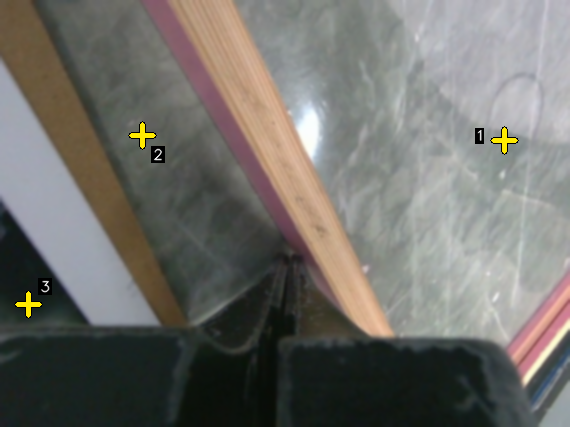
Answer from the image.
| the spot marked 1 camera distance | 211 millimeters. |
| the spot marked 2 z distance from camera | 114 millimeters. |
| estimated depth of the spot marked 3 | 108 millimeters. |
